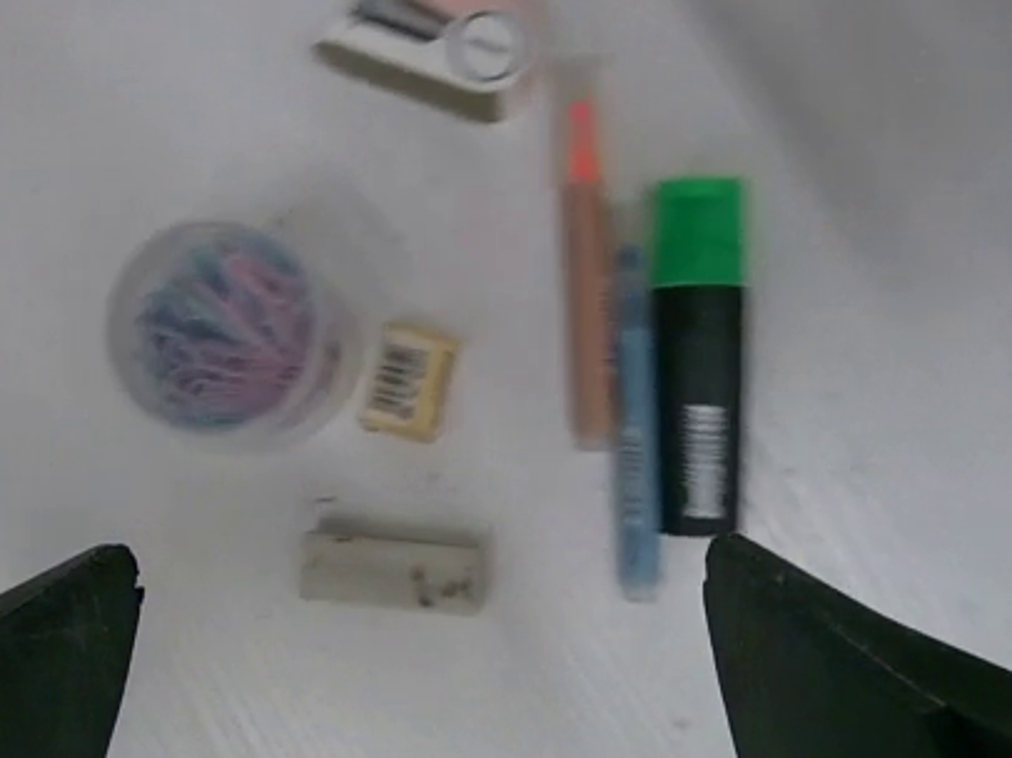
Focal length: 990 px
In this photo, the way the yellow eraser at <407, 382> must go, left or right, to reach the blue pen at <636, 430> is right.
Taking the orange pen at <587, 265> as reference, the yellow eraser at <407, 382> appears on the left side in the photo.
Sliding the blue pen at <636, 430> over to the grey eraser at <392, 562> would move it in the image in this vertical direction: down.
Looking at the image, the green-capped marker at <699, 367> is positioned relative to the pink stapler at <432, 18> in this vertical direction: down.
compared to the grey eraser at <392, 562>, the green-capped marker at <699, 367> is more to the right in this shot.
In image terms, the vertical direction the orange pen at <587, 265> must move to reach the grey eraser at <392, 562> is down.
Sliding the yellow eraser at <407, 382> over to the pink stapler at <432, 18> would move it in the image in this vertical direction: up.
